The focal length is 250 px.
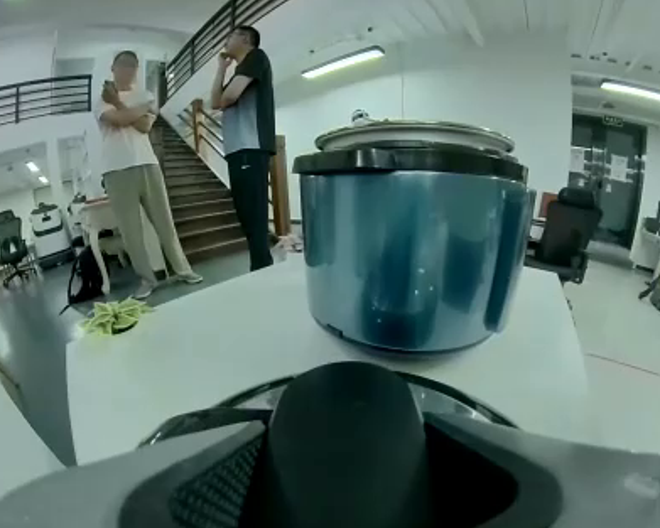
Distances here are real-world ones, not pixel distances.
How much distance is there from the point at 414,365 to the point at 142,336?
336mm

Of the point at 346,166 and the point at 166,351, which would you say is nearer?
the point at 346,166

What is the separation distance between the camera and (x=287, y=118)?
4.177 m

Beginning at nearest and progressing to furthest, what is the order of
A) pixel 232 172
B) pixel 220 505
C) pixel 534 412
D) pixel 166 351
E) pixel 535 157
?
pixel 220 505 < pixel 534 412 < pixel 166 351 < pixel 232 172 < pixel 535 157

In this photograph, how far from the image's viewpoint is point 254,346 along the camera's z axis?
10.65 inches

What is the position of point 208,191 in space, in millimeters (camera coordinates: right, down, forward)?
(-1644, -1017, 3286)

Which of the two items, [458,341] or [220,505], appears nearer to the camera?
[220,505]

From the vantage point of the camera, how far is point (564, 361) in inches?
8.60

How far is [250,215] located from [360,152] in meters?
1.466

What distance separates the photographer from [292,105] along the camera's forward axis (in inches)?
159.31

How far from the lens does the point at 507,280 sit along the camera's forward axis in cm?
19.3

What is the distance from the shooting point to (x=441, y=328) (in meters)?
0.202

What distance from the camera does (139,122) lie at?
1.424 m

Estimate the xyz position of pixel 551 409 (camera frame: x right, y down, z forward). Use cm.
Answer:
(20.2, 12.5, 16.2)

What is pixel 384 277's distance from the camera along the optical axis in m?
0.204

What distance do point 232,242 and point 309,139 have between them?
7.545 feet

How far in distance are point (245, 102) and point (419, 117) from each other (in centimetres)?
240.1

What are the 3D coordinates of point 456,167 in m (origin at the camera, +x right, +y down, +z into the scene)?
(0.089, -0.070, 0.167)

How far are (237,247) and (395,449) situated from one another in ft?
9.671

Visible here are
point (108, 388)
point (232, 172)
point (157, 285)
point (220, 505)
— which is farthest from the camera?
point (157, 285)

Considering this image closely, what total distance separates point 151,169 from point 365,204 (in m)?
1.972

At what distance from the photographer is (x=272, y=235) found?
10.209 ft
